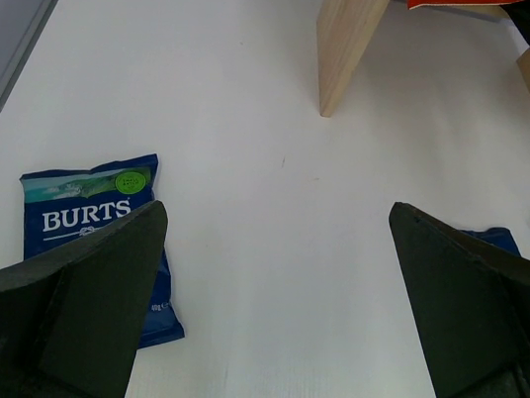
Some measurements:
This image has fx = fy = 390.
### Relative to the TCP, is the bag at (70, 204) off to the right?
no

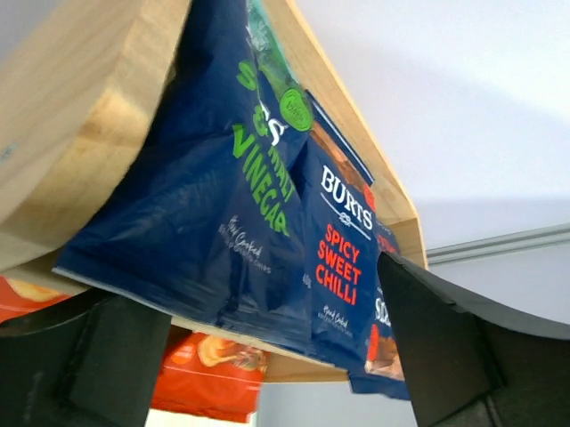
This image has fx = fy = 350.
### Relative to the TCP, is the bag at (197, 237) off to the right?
no

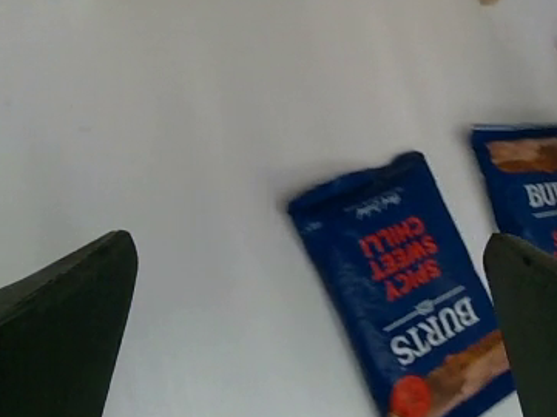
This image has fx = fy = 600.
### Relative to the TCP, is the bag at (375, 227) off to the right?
yes

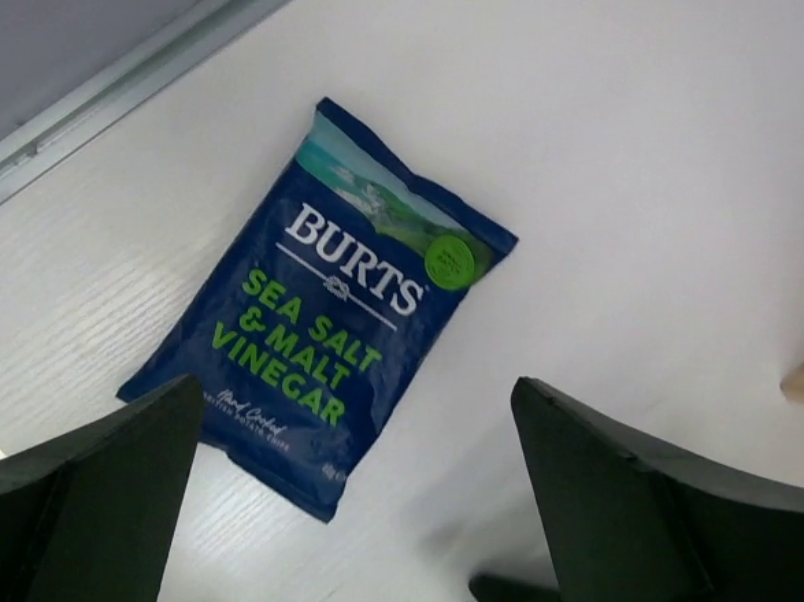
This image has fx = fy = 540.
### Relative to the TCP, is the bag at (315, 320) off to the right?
no

